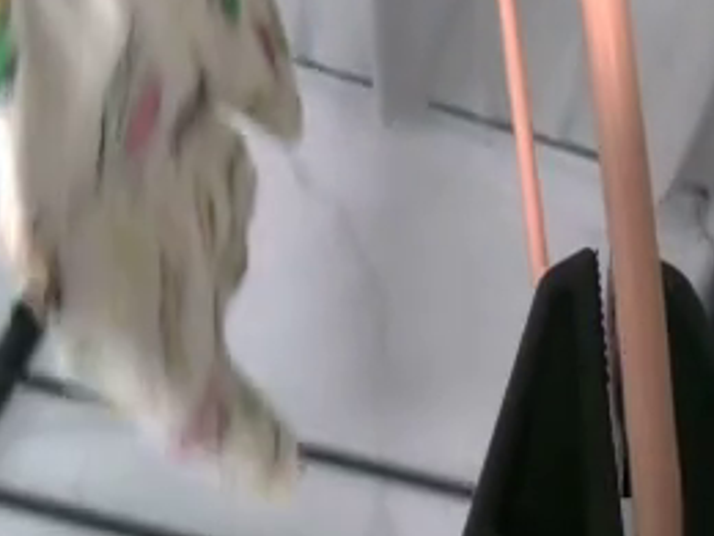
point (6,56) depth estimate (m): 0.22
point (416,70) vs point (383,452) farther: point (416,70)
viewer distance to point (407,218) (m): 1.32
